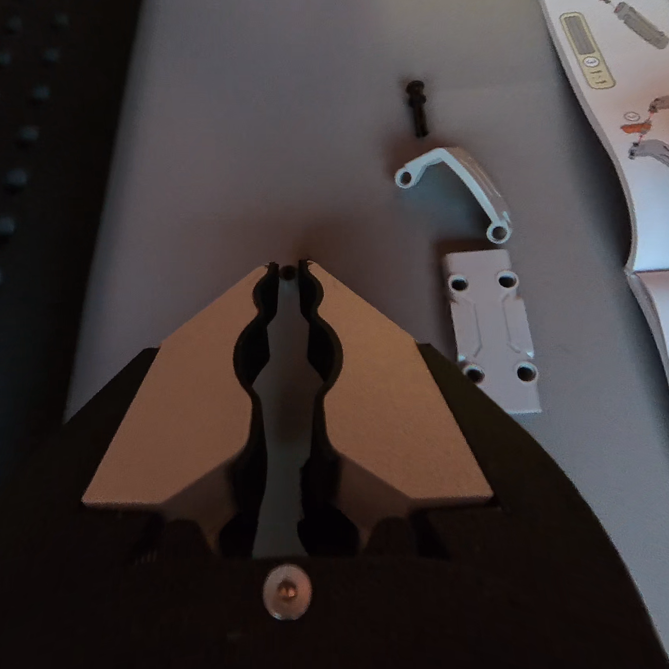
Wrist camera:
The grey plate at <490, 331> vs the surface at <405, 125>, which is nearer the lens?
The grey plate at <490, 331>.
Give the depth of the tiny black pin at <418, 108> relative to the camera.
17.0 cm.
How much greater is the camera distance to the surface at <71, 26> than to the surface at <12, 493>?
10.5 cm.
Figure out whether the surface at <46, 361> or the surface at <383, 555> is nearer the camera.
The surface at <383, 555>.
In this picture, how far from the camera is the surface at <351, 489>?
7.2 cm.
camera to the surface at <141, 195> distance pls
16.8 cm.
